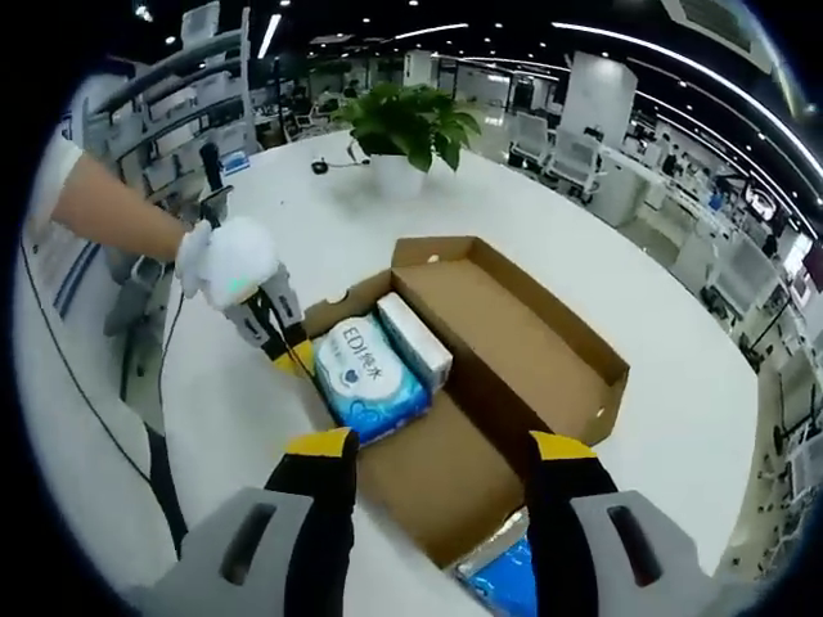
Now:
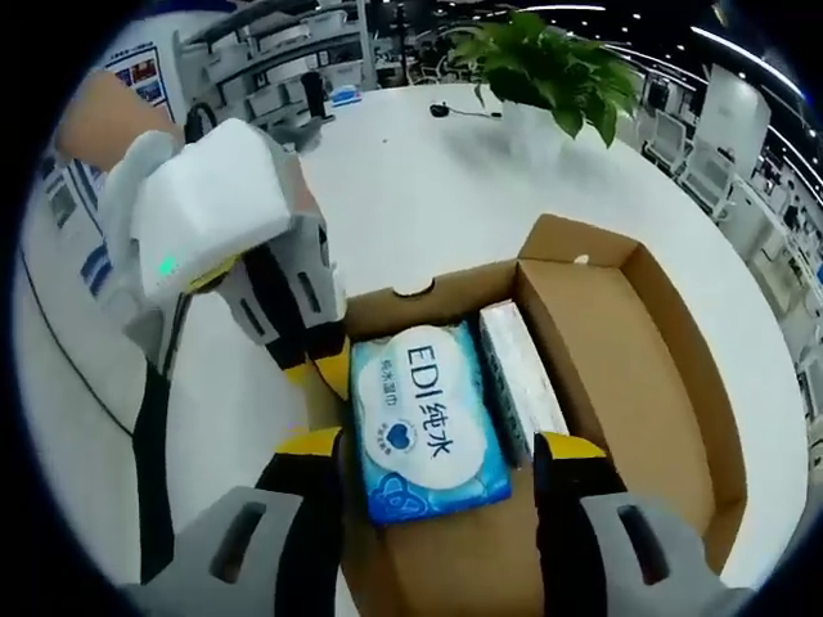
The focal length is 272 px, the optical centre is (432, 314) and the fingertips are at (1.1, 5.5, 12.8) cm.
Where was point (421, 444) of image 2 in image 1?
[364, 376]
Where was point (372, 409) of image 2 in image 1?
[331, 367]
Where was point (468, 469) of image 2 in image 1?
[395, 381]
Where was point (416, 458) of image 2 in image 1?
[364, 384]
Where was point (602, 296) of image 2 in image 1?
[452, 277]
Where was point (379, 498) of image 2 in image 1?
[352, 418]
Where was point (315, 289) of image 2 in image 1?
[289, 304]
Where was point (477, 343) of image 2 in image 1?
[380, 321]
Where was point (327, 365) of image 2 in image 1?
[300, 349]
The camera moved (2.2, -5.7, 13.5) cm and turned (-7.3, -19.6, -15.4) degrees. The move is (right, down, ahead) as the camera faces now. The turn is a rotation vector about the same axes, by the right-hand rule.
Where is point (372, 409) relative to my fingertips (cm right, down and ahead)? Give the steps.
Same point in image 1: (331, 367)
Lens distortion: small
Corrected for the turn = (331, 367) rotated by (7.3, 19.6, 15.4) degrees = (423, 315)
Disparity in y = 315 - 409 = -94 px
Pixels from centre = 315 - 314 = 1 px
Depth = (focal length * move down - pixels from centre * move ahead) / disparity = (272 * (-5.7) - 1 * 13.5) / (-94) = (-1550.4 - 13.5) / (-94) = -1563.9 / (-94) = 16.6 cm
Right of the camera: about -3.9 cm
Down from the camera: about 6.2 cm
Offset = (right, down, depth) - fingertips = (-3.9, 6.2, 16.6) - (1.1, 5.5, 12.8) = (-5.0, 0.7, 3.8) cm
Would the fingertips close on that exact spot? no
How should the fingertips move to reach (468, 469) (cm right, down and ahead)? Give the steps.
Same point in image 1: (395, 381)
Lens distortion: too large to triangulate
Estimated depth: about 13.9 cm
Right of the camera: about 2.1 cm
Down from the camera: about 9.1 cm
Offset = (right, down, depth) - fingertips = (2.1, 9.1, 13.9) - (1.1, 5.5, 12.8) = (1.0, 3.6, 1.1) cm
Would the fingertips close on that exact spot? no
